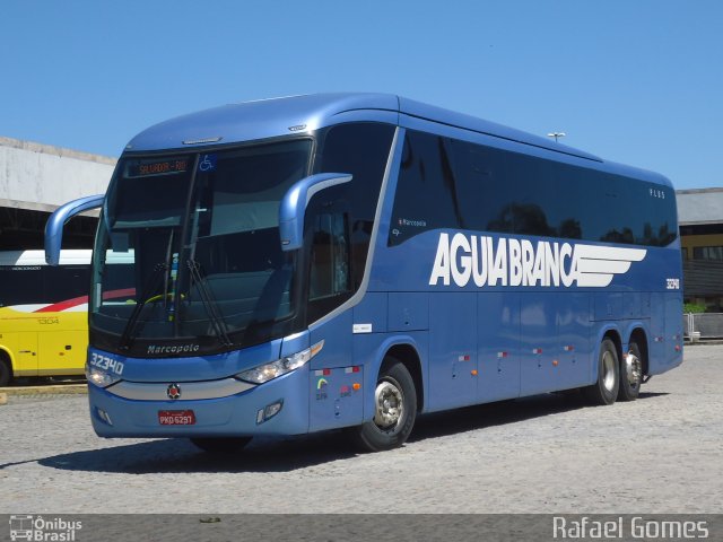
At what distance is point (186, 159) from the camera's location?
13.0 m

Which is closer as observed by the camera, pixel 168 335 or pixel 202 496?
pixel 202 496

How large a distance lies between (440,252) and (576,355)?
16.2 feet

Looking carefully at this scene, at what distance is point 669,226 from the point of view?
23.3m

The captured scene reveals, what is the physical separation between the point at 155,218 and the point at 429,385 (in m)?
3.95

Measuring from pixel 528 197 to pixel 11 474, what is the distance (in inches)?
332

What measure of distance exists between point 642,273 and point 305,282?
35.2 ft

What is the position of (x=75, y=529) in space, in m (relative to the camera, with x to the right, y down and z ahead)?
(-2.03, 1.83, 8.79)

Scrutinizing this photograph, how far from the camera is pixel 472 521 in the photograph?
29.1 feet

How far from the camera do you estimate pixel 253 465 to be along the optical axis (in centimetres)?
1312

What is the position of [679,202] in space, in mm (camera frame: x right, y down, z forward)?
(16514, -3549, 64438)

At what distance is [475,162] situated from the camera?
16.1 meters

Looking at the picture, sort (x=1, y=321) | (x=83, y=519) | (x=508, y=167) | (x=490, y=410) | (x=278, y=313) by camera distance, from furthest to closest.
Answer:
(x=1, y=321)
(x=490, y=410)
(x=508, y=167)
(x=278, y=313)
(x=83, y=519)

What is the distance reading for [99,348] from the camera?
12.9 meters

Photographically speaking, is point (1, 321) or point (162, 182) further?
point (1, 321)

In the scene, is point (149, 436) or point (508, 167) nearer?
point (149, 436)

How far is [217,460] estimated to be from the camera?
13.9 metres

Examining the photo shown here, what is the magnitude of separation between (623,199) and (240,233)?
10649 mm

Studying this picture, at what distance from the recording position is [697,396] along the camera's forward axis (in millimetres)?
21422

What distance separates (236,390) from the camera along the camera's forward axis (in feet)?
39.7

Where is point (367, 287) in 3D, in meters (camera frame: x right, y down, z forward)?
(0.07, 0.18, 13.35)

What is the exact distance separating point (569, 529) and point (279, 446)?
740cm

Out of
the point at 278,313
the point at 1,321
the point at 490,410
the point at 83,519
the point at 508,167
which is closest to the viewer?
the point at 83,519
